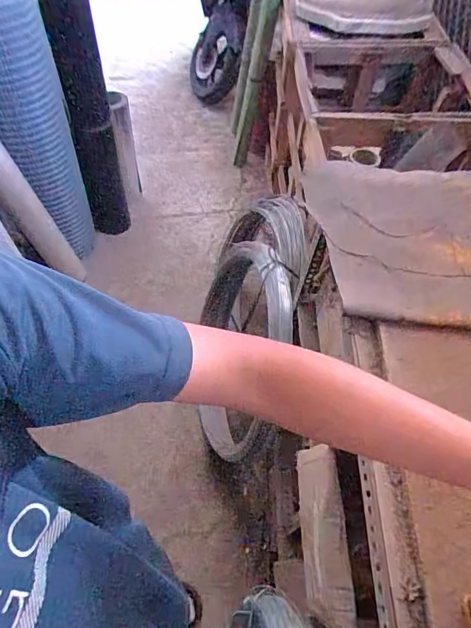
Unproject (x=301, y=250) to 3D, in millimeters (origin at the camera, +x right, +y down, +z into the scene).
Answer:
(239, -232, 1563)

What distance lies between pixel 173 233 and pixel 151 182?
1.293 ft

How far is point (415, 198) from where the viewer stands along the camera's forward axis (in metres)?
0.747

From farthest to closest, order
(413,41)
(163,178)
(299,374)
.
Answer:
1. (163,178)
2. (413,41)
3. (299,374)

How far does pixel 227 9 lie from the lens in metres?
2.393

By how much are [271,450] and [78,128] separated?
58.34 inches

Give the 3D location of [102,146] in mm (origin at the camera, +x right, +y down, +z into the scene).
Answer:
(-570, -714, 1796)

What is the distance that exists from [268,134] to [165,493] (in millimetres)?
1811

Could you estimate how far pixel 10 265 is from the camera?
0.251 meters

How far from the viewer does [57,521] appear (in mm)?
263

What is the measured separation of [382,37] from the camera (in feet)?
5.623

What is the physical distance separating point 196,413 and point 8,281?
127.2 cm

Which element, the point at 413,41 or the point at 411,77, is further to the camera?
the point at 411,77

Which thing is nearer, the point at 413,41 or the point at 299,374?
the point at 299,374

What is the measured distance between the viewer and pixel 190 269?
201.8 cm

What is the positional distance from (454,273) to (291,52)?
1.289 metres

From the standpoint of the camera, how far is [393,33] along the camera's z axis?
1.705 metres

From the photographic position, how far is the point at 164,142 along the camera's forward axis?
102.94 inches

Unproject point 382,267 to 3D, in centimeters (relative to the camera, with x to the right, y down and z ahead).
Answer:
(22.0, -6.9, 64.7)

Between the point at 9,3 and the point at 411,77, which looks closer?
the point at 9,3

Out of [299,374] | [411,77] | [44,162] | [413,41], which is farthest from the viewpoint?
[411,77]

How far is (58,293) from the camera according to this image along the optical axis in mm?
264
